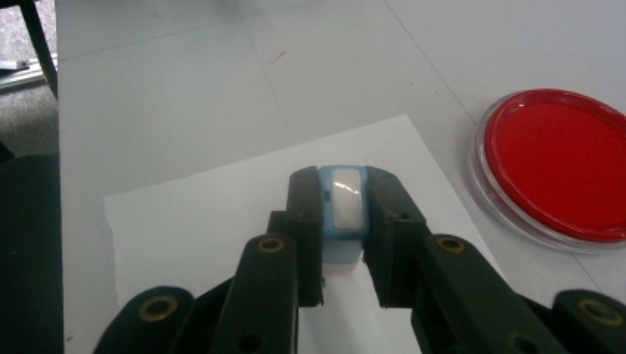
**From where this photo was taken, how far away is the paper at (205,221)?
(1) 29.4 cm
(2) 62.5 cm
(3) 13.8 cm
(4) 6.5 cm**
3

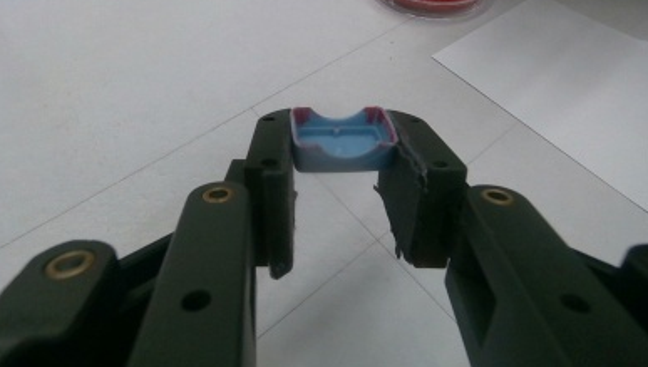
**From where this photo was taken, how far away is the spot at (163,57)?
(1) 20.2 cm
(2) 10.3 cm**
1

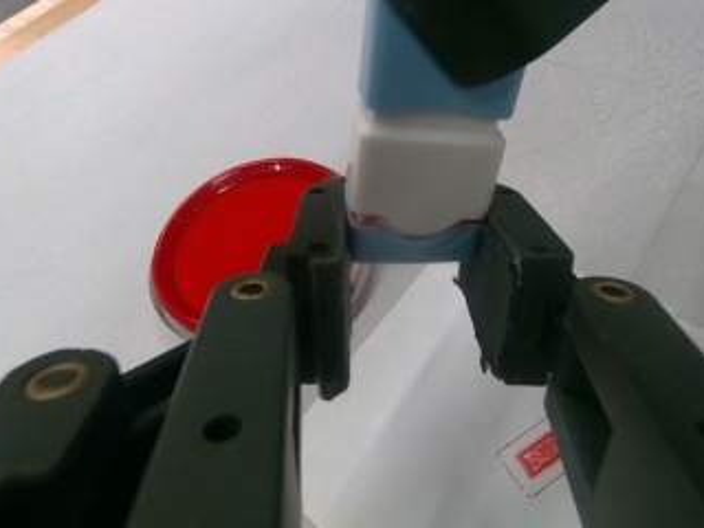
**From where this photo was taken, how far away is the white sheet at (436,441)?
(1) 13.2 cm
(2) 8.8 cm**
1

